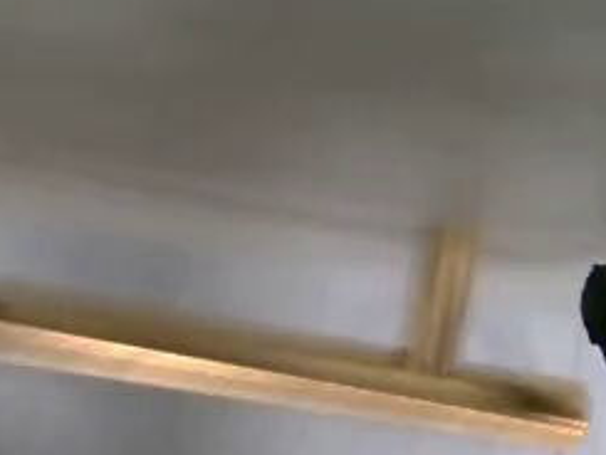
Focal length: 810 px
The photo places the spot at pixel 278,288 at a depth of 0.535 m.
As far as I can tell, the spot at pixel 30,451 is 0.504 m from the camera.
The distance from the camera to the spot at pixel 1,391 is 0.503 m.
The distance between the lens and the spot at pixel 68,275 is 0.518 m.
